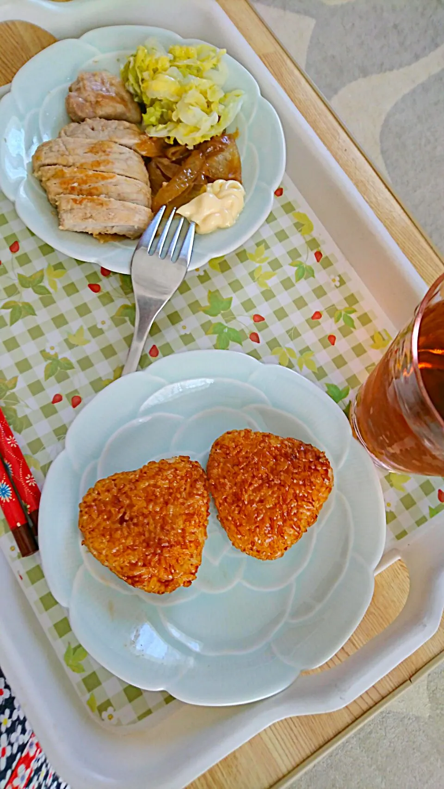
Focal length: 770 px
Prompt: I need the actual distance from the silver fork at (155, 278) to the grilled rice ball at (148, 523), not the on-screen one.
[A] 26.2 cm
[B] 14.4 cm
[C] 8.0 cm
[D] 4.4 cm
Response: [B] 14.4 cm

Prompt: Could a parallel gripper set to 4.3 cm close around the boiled napa cabbage?
[A] Yes
[B] No
Response: [B] No

Prompt: The caramelized onion slice at (179, 180) or the grilled rice ball at (148, 523), farther from camera?
[A] the caramelized onion slice
[B] the grilled rice ball
Response: [A] the caramelized onion slice

Prompt: What's the grilled rice ball at (148, 523)'s width?
[A] 14.0 cm
[B] 7.0 cm
Response: [B] 7.0 cm

Prompt: The browned pork slice at (90, 157) — depth?
[A] 21.8 cm
[B] 45.1 cm
Response: [B] 45.1 cm

